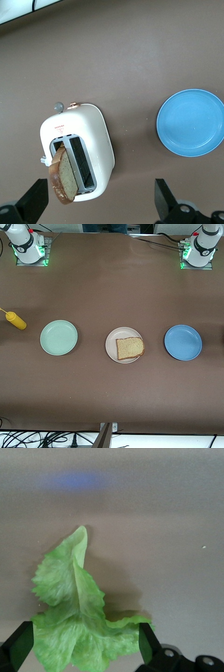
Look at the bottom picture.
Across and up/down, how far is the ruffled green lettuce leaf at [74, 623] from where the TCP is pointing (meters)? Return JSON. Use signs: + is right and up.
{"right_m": -0.012, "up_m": 0.004}
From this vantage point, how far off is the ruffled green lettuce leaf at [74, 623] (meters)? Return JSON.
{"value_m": 0.162}
